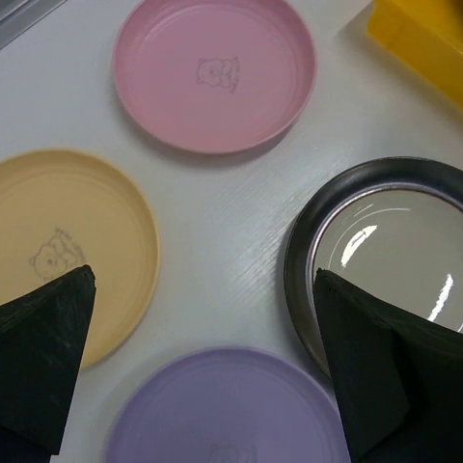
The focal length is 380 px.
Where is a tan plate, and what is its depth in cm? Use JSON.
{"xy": [47, 212], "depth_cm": 34.9}
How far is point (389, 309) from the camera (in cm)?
10.0
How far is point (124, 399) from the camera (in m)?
0.318
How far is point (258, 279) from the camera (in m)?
0.342
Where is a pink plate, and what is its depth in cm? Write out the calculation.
Pixel: (216, 74)
Endpoints: (115, 76), (314, 76)
Size in the image = 314 - 115 = 199 px
Physical size: about 19.4 cm
Distance = focal length * physical size / size in the image = 380 * 19.4 / 199 = 37.0 cm
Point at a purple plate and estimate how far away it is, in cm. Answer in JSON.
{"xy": [227, 404], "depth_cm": 31.4}
